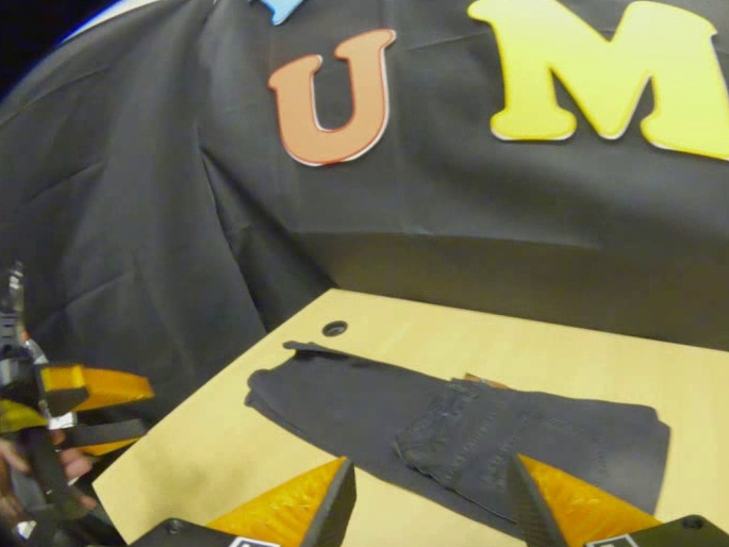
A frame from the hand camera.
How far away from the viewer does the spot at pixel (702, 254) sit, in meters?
0.288

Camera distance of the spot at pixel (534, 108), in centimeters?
37.2

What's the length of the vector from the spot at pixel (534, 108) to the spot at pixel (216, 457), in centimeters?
69.2

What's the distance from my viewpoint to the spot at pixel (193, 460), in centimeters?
37.5

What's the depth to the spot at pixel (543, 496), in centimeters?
8.2

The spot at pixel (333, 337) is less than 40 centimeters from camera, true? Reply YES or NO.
NO

